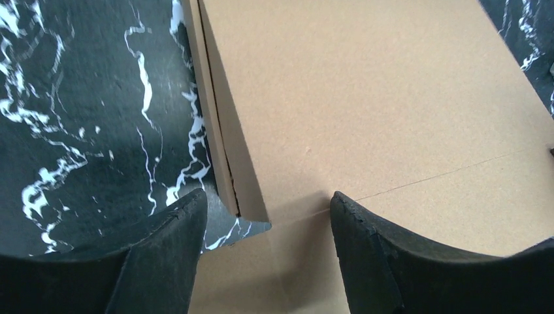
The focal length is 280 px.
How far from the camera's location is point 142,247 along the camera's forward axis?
7.5cm

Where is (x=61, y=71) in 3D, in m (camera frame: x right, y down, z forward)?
(-0.167, -0.070, 0.221)

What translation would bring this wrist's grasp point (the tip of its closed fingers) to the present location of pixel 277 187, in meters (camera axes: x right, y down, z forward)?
(0.006, -0.003, 0.004)

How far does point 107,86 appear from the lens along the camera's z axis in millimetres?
234

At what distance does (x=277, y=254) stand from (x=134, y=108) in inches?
7.13

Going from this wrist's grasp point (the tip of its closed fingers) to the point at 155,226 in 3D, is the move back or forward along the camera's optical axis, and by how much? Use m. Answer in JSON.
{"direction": "back", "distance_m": 0.057}

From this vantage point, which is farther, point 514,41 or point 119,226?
point 514,41

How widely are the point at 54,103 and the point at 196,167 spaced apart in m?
0.124

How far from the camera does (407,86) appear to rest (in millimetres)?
194

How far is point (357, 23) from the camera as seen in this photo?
0.660 ft

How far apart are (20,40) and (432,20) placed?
12.48 inches

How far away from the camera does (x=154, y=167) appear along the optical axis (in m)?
0.255

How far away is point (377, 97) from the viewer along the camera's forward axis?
0.185 m

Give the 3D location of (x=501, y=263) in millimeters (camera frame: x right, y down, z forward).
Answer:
(34, 15, 41)

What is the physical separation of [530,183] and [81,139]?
34.1 cm

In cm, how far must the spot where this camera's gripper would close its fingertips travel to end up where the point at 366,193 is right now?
5.8

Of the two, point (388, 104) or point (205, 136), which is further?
point (205, 136)

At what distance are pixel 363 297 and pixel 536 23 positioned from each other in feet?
1.748

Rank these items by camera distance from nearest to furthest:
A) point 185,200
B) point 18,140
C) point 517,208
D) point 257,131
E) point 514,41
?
point 185,200 < point 257,131 < point 517,208 < point 18,140 < point 514,41

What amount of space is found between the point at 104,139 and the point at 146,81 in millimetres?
61

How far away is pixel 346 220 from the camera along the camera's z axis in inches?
4.47

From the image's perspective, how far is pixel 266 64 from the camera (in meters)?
0.178

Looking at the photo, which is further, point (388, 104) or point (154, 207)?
point (154, 207)

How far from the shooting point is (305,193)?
155mm

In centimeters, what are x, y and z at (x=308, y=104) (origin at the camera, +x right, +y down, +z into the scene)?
(2.2, -3.4, 17.2)

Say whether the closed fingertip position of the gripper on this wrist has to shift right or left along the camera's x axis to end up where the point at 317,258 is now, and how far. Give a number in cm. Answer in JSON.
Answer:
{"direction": "right", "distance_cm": 2.7}

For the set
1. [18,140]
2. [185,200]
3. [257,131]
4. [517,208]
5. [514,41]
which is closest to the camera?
[185,200]
